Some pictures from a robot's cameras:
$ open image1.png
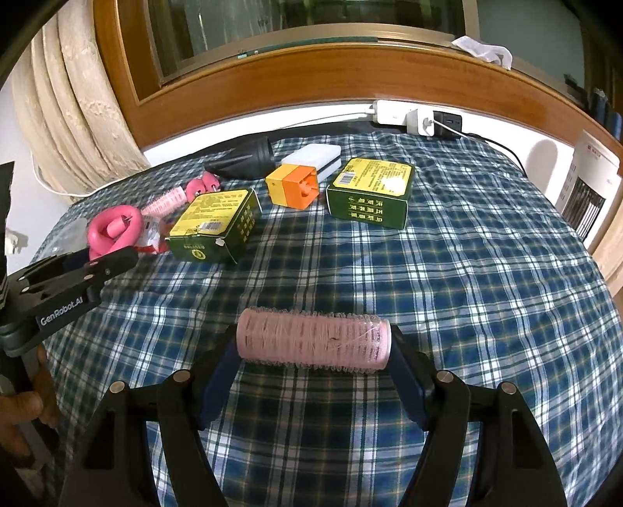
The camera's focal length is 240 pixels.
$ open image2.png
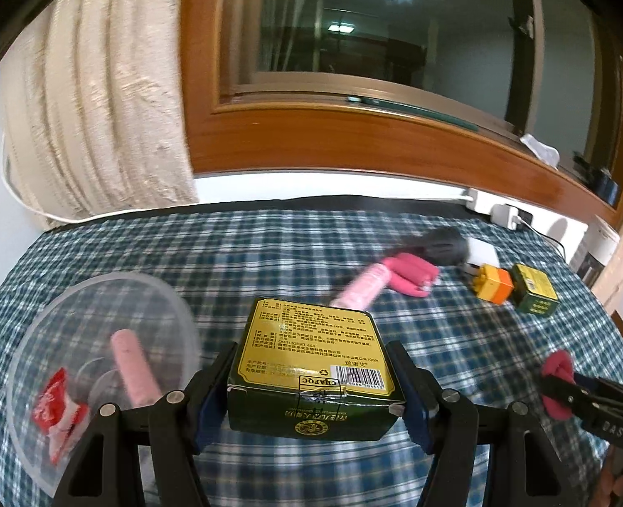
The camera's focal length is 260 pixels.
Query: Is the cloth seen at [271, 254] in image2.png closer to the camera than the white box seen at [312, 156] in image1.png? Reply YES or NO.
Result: NO.
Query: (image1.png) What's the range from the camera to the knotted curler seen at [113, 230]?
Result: Roughly 5.9 inches.
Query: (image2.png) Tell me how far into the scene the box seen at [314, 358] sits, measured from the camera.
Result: Roughly 3.6 inches.
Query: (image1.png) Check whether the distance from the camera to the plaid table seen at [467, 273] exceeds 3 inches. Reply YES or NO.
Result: YES.
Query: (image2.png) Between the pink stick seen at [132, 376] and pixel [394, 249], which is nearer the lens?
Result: The pink stick seen at [132, 376].
